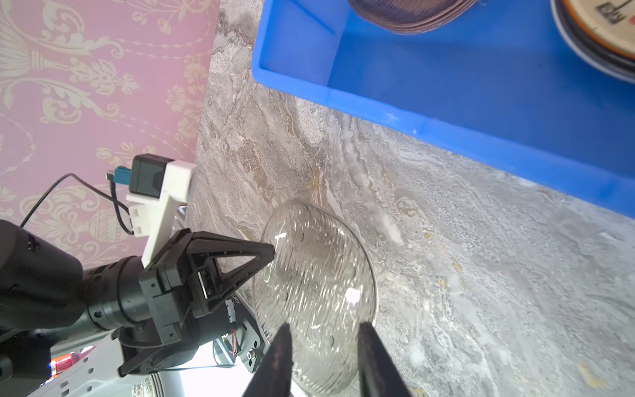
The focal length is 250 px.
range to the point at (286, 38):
23 centimetres
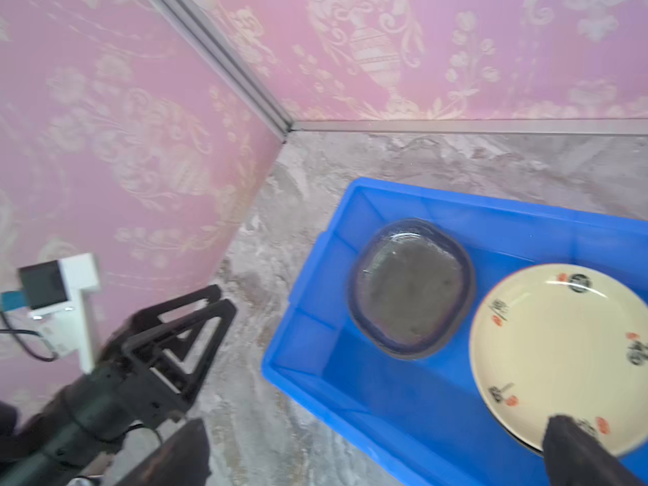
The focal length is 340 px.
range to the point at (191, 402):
29 centimetres
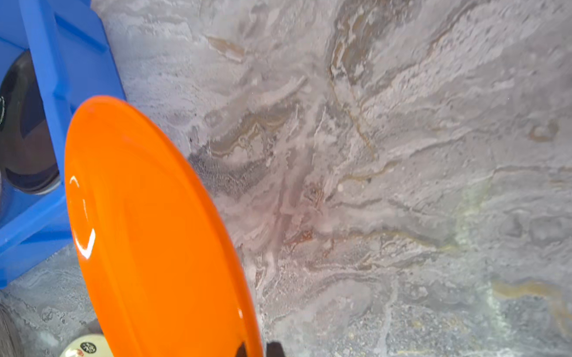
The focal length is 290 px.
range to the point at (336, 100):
24 centimetres
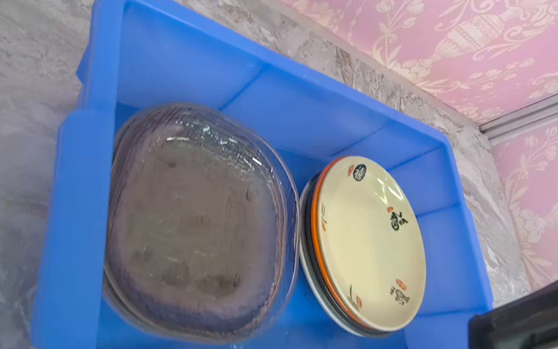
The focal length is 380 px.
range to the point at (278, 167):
32 centimetres
